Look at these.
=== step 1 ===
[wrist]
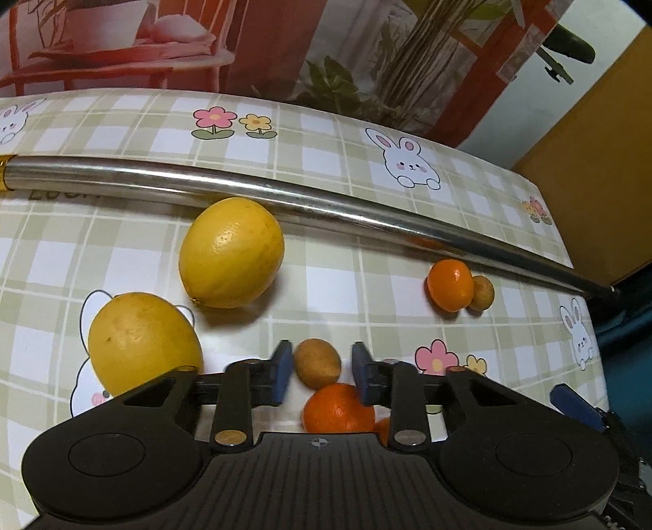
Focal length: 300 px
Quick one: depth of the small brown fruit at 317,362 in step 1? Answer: 16.0 cm
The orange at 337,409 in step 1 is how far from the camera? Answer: 14.1 cm
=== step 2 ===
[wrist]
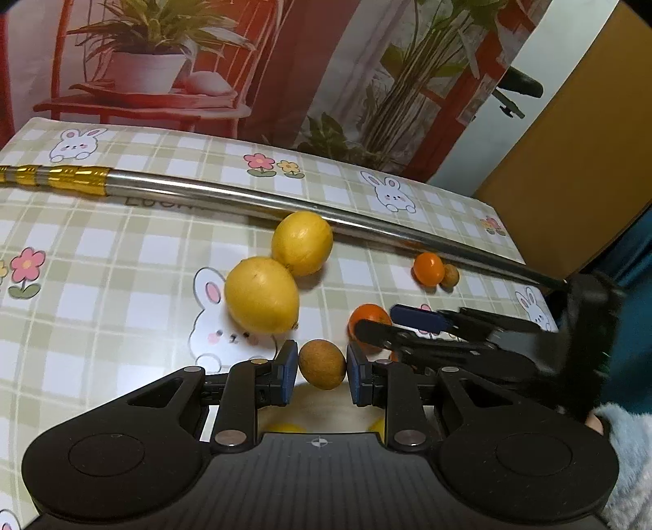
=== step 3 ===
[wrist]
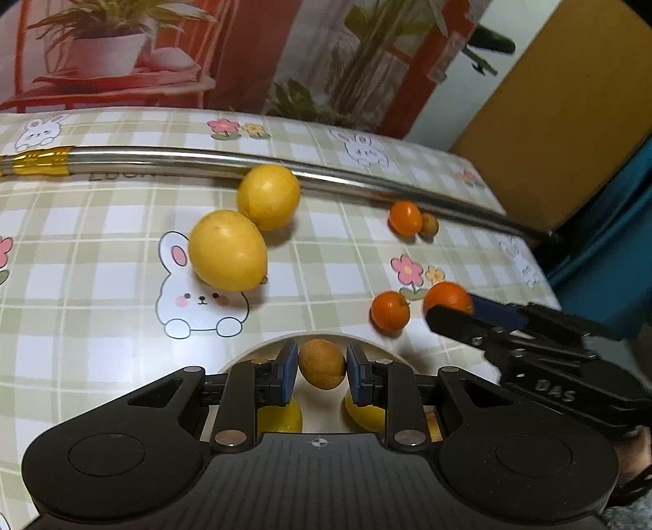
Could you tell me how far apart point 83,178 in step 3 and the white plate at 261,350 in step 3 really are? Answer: 24.8 cm
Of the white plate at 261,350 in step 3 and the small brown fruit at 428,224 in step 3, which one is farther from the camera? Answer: the small brown fruit
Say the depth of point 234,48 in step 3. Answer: 42.8 cm
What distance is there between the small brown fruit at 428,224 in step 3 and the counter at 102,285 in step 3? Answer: 34.0 cm
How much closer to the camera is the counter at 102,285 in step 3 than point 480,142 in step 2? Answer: 73.4 cm
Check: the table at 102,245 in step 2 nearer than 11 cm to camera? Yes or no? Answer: no
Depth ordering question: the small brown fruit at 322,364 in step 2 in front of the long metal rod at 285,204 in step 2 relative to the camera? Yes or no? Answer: yes
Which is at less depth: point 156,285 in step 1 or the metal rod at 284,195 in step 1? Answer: point 156,285 in step 1
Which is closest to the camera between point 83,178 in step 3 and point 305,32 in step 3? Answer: point 83,178 in step 3
